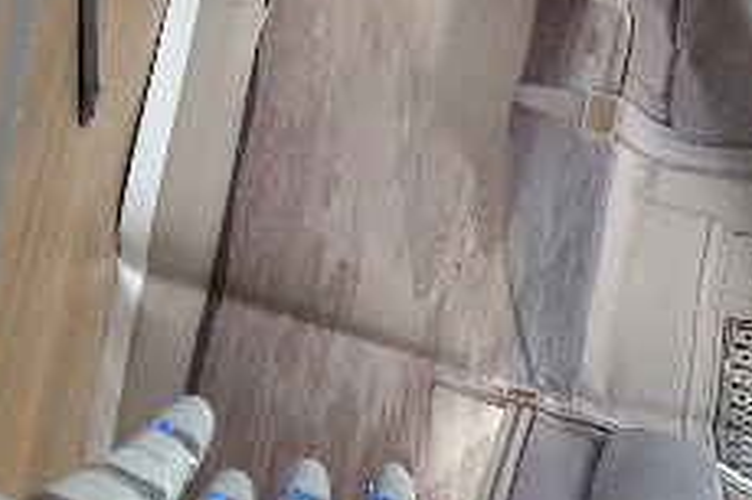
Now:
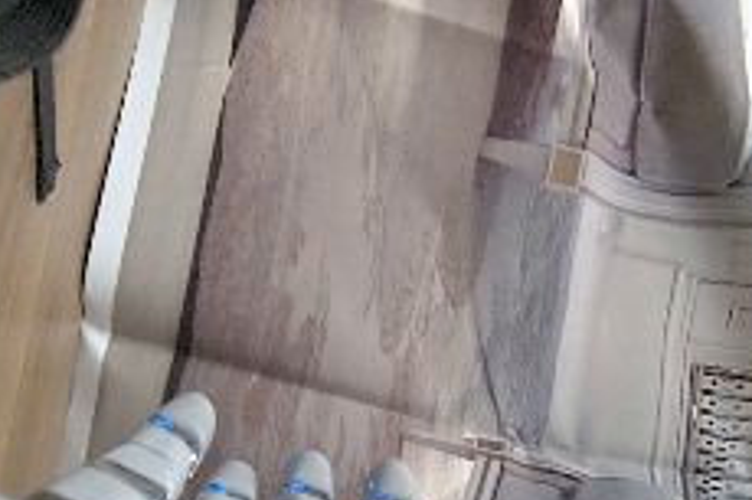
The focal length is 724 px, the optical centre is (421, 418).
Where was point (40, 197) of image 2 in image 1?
[82, 120]
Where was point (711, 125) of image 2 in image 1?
[749, 75]
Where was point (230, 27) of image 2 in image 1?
out of view
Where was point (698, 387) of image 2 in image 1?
[730, 341]
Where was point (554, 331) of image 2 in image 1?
[586, 281]
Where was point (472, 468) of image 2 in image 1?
[503, 416]
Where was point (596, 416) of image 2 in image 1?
[628, 367]
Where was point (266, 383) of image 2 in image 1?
[298, 327]
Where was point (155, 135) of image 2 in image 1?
[191, 74]
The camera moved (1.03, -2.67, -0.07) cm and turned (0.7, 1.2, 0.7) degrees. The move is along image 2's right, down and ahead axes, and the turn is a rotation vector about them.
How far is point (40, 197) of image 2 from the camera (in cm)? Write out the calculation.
In image 1: (82, 120)
Lens distortion: small, but non-square pixels can throw off triangulation
Depth by eye ≈ 33.2 cm
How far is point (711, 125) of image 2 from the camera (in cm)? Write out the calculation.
In image 1: (749, 75)
Lens distortion: small, but non-square pixels can throw off triangulation
Depth by eye ≈ 52.4 cm
